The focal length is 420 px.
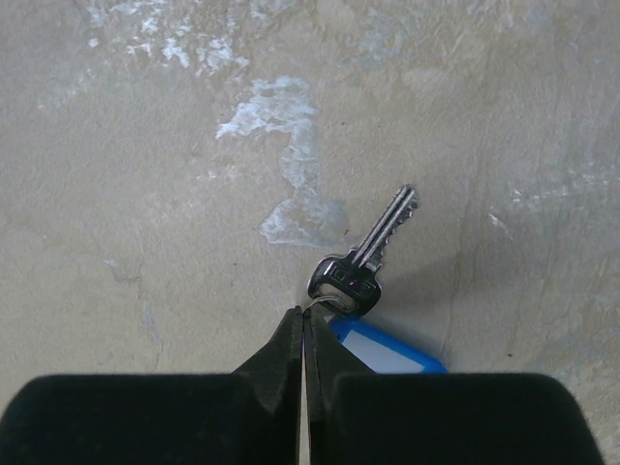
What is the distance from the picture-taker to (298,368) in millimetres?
95

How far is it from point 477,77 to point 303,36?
0.170 ft

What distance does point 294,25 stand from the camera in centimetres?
12.4

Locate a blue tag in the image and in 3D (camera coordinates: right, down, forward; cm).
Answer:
(387,354), at (2.8, 4.4, 15.2)

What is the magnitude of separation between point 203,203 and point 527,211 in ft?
0.350

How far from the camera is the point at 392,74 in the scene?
12.4cm

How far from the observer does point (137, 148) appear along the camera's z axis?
0.475 ft

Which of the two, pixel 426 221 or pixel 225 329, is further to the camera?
pixel 225 329

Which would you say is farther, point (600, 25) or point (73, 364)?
point (73, 364)

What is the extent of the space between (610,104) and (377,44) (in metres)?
0.068

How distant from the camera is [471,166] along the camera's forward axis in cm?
12.9

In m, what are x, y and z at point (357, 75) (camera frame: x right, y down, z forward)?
(0.014, -0.047, 0.126)

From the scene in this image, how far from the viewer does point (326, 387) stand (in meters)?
0.079

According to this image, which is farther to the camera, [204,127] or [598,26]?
[204,127]

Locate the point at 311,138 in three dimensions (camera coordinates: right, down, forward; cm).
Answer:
(0.0, -3.0, 13.4)

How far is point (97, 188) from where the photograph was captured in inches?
6.01

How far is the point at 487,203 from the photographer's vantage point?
13.2 cm

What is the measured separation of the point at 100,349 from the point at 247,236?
8.8 cm

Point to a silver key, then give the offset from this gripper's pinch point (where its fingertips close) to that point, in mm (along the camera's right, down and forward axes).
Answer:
(363, 260), offset (21, -28, -1)
